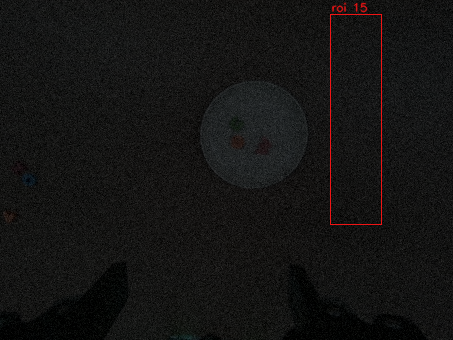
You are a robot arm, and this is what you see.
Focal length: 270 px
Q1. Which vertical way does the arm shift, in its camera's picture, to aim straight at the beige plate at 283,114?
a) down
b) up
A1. b

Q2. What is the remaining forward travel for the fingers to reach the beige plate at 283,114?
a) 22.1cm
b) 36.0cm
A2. b

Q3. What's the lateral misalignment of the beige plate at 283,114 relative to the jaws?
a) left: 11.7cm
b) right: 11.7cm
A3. b

